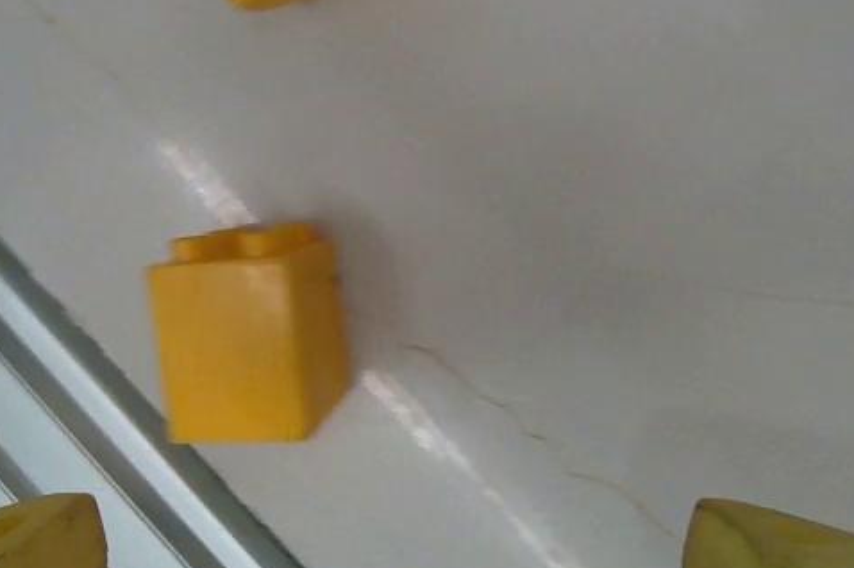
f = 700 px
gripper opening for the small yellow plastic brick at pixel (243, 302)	41 millimeters
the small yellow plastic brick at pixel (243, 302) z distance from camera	139 millimeters
